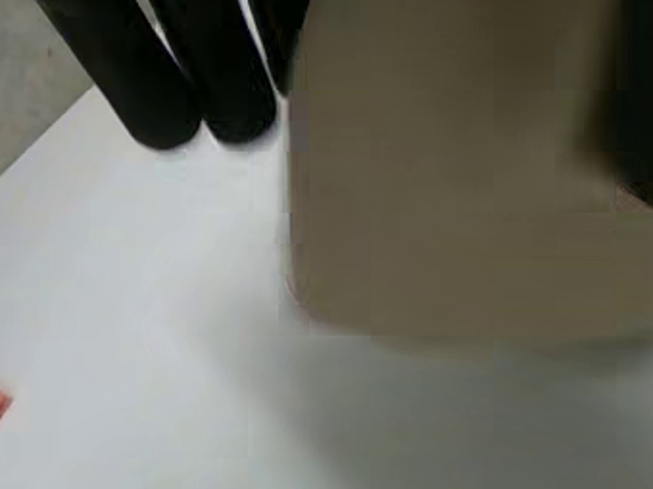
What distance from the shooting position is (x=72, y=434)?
26.0cm

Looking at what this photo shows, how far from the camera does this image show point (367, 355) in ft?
0.667

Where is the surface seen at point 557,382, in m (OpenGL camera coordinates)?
(0.051, -0.031, -0.167)

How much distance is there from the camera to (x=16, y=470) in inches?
10.39

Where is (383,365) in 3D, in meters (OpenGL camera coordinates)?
(0.015, -0.031, -0.198)

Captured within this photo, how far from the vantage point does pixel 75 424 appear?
0.262 m

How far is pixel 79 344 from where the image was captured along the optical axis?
0.298 m

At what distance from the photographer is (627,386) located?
158 millimetres

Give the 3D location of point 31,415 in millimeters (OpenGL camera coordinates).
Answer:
(-106, -61, -282)

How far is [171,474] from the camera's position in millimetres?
217

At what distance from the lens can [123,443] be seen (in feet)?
0.785

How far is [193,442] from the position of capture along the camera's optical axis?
22.1 centimetres
